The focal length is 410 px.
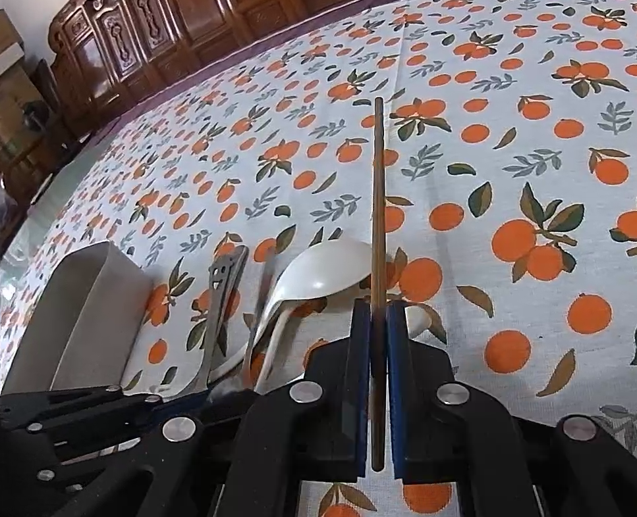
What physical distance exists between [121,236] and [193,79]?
103.8 cm

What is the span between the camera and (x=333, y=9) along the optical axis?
3.469 ft

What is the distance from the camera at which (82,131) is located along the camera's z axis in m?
1.826

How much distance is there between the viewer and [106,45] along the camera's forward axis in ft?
4.842

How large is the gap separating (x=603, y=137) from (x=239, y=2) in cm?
135.5

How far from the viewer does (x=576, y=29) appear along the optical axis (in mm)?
278

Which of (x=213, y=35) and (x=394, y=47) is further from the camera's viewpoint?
(x=213, y=35)

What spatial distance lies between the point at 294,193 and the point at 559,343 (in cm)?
22.6

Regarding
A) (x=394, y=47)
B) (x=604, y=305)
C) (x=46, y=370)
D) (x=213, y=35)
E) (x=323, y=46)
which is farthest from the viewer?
(x=213, y=35)

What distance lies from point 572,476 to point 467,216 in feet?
0.607

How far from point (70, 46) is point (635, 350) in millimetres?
2238

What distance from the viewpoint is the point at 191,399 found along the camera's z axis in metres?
0.179

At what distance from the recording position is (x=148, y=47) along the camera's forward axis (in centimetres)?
141.2

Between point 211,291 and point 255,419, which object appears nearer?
point 255,419

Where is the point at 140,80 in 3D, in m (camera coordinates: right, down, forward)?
(-0.805, -0.741, 1.531)

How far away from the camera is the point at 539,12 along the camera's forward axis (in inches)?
12.89

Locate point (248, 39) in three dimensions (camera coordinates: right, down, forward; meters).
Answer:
(-0.271, -0.754, 1.264)

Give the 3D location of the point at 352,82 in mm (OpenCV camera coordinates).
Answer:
(32, -185, 400)

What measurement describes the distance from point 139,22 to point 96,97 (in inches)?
20.68

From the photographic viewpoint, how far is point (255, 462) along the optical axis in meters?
0.064

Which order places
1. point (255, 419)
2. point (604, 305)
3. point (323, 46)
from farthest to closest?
1. point (323, 46)
2. point (604, 305)
3. point (255, 419)

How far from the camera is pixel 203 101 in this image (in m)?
0.627

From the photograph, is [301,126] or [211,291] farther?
[301,126]
